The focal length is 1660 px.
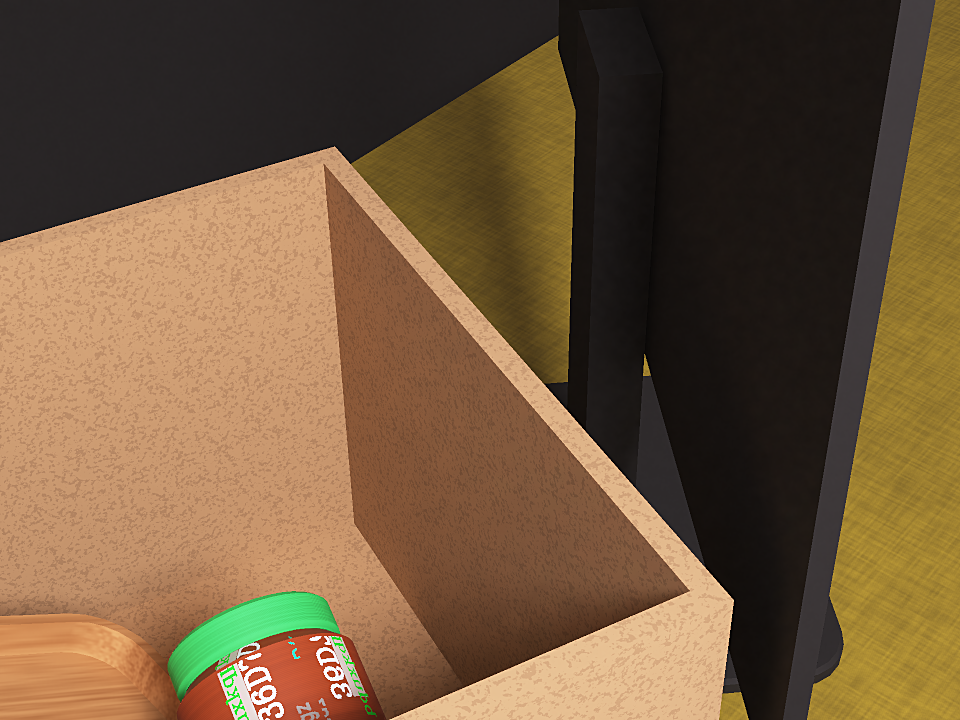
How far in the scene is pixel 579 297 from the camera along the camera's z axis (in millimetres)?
747

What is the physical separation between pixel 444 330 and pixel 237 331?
13.6 centimetres

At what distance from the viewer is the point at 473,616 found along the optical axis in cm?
71.8

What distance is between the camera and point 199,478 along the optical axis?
77.7 cm

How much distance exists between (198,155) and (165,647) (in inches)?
27.23

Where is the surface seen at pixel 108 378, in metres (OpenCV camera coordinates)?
(-0.161, 0.008, 0.718)

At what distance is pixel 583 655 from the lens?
1.628 feet

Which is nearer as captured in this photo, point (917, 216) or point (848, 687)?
point (848, 687)

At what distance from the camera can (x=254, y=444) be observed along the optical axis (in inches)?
30.76

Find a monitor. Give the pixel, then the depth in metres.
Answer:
[738,284], 0.550 metres

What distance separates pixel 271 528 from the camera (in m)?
0.819

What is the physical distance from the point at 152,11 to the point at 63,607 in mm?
642

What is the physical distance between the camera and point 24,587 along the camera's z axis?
0.763 metres

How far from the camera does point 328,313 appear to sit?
75.7 centimetres

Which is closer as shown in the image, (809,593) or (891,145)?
(891,145)

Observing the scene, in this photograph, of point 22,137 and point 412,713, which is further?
point 22,137

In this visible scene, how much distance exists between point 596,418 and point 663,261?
0.103m

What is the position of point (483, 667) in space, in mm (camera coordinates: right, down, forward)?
(2, 135, 728)
